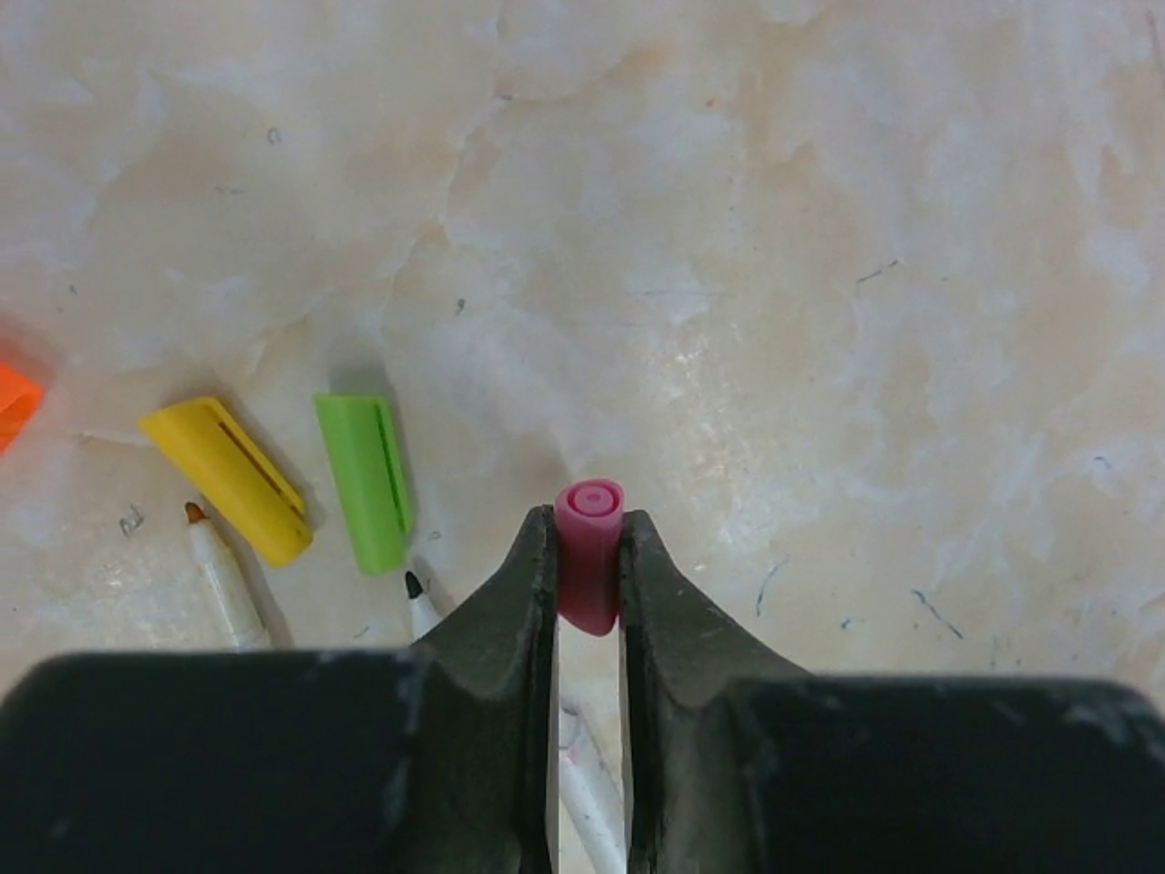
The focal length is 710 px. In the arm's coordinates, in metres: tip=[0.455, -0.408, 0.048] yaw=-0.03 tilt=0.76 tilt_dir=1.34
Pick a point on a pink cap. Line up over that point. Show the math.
Pink cap: at (590, 514)
Where the gripper would land: (596, 529)
Offset right in the image: about -0.005 m
Offset up in the image: about 0.009 m
Image right, in the arm's axes = (cos(yaw), sin(yaw)) = (cos(-0.03), sin(-0.03)) = (1.000, -0.030)
Image up, in the arm's axes = (-sin(yaw), cos(yaw)) = (0.030, 1.000)
Move = offset right * image right + offset up * image up = -0.005 * (1.000, -0.030) + 0.009 * (0.030, 1.000) = (-0.005, 0.009) m
New position = tip + move = (0.455, -0.408) + (-0.005, 0.009) = (0.450, -0.399) m
Distance to move = sqrt((-0.005)^2 + 0.009^2) = 0.010 m
Lined up before the move (within 0.02 m)? 0.010 < 0.02, so yes
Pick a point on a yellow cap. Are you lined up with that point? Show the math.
Yellow cap: at (228, 477)
Where the gripper would land: (596, 529)
Offset right in the image: about -0.077 m
Offset up in the image: about 0.011 m
Image right, in the arm's axes = (cos(yaw), sin(yaw)) = (cos(-0.03), sin(-0.03)) = (1.000, -0.030)
Image up, in the arm's axes = (-sin(yaw), cos(yaw)) = (0.030, 1.000)
Move = offset right * image right + offset up * image up = -0.077 * (1.000, -0.030) + 0.011 * (0.030, 1.000) = (-0.077, 0.013) m
New position = tip + move = (0.455, -0.408) + (-0.077, 0.013) = (0.378, -0.395) m
Distance to move = sqrt((-0.077)^2 + 0.013^2) = 0.078 m
Lined up (within 0.02 m)? 0.078 >= 0.02, so no
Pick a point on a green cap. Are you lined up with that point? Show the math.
Green cap: at (366, 481)
Where the gripper would land: (596, 529)
Offset right in the image: about -0.048 m
Offset up in the image: about 0.009 m
Image right, in the arm's axes = (cos(yaw), sin(yaw)) = (cos(-0.03), sin(-0.03)) = (1.000, -0.030)
Image up, in the arm's axes = (-sin(yaw), cos(yaw)) = (0.030, 1.000)
Move = offset right * image right + offset up * image up = -0.048 * (1.000, -0.030) + 0.009 * (0.030, 1.000) = (-0.048, 0.010) m
New position = tip + move = (0.455, -0.408) + (-0.048, 0.010) = (0.407, -0.398) m
Distance to move = sqrt((-0.048)^2 + 0.010^2) = 0.049 m
Lined up (within 0.02 m)? 0.049 >= 0.02, so no
